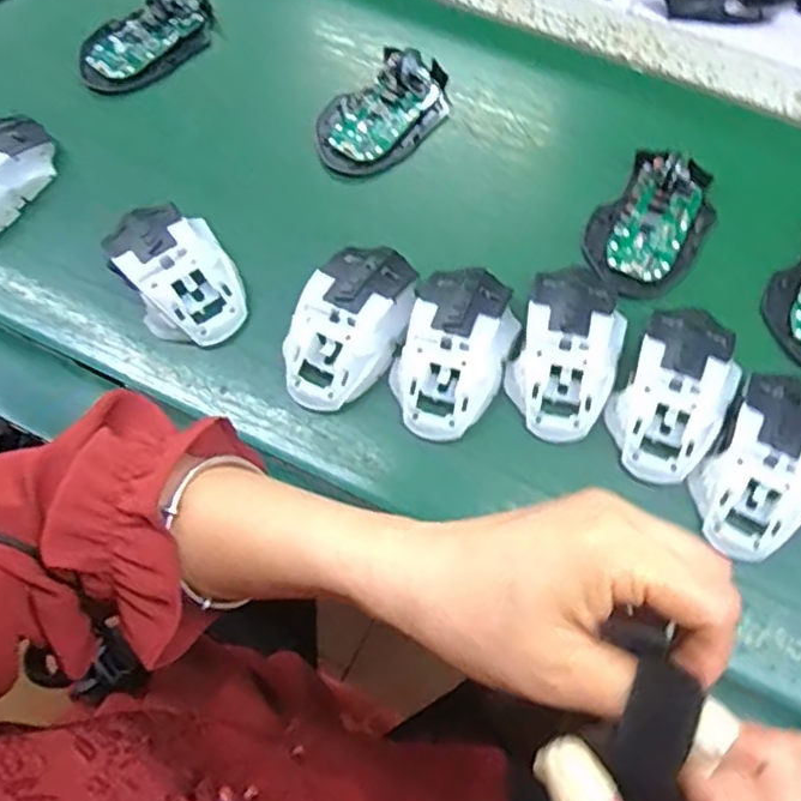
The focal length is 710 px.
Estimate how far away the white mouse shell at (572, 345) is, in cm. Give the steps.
Edge pixels: (593, 273), (540, 439)
True span ≈ 10.9 cm
Apparent span = sqrt((593 - 540)^2 + (439 - 273)^2) = 174 px
Distance from the camera = focal length * true span / apparent span = 710 * 10.9 / 174 = 44.5 cm
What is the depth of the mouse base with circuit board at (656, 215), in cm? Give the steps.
Edge pixels: (697, 161), (610, 285)
True span ≈ 10.4 cm
Apparent span = sqrt((697 - 610)^2 + (285 - 161)^2) = 151 px
Distance from the camera = focal length * true span / apparent span = 710 * 10.4 / 151 = 48.9 cm
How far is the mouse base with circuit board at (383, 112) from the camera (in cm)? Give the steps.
Edge pixels: (328, 169), (438, 62)
True span ≈ 11.5 cm
Apparent span = sqrt((438 - 328)^2 + (169 - 62)^2) = 153 px
Distance from the camera = focal length * true span / apparent span = 710 * 11.5 / 153 = 53.4 cm
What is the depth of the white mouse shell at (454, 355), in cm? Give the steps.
Edge pixels: (482, 268), (424, 439)
True span ≈ 11.4 cm
Apparent span = sqrt((482 - 424)^2 + (439 - 268)^2) = 181 px
Distance from the camera = focal length * true span / apparent span = 710 * 11.4 / 181 = 44.7 cm
